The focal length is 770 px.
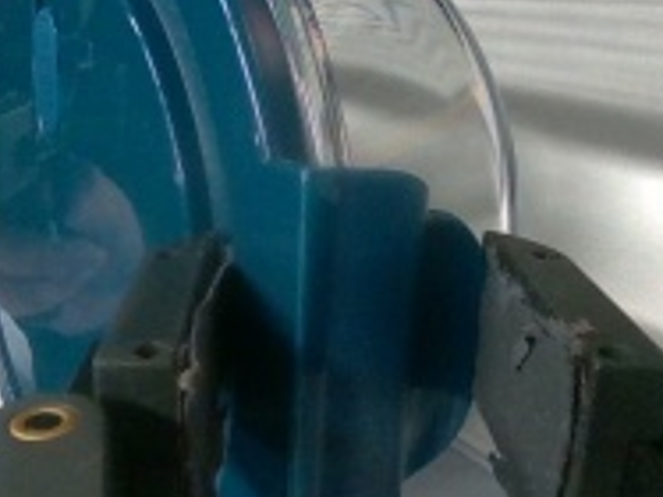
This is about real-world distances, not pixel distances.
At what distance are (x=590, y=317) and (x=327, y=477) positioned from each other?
0.115 feet

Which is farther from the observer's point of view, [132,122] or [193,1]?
[132,122]

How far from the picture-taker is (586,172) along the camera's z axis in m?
0.193

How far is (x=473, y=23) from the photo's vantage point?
0.257m

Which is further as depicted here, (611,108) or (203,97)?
(611,108)

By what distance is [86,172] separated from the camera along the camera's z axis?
15.3 cm

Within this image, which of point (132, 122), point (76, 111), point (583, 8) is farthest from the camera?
point (583, 8)

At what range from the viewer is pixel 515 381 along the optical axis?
0.295 feet

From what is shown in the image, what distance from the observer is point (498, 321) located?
9.7 cm

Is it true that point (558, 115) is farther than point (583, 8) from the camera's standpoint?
No

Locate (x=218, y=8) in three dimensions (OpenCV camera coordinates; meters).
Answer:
(-0.014, -0.028, 0.091)

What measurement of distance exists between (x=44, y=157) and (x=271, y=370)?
0.336 feet

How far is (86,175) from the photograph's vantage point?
0.504 ft

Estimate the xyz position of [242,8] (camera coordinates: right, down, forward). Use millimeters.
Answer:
(-11, -28, 90)

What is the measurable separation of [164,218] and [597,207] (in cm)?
11.1

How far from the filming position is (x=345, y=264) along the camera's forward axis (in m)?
0.088

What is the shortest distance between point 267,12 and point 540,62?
154mm

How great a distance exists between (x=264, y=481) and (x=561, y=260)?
0.045m

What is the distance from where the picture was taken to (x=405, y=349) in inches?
3.69

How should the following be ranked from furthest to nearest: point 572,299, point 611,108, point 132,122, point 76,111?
point 611,108
point 76,111
point 132,122
point 572,299

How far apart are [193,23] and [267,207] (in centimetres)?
2.6

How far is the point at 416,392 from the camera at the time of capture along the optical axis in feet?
0.341

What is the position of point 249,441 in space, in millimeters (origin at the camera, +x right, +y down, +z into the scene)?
(-10, 24, 95)
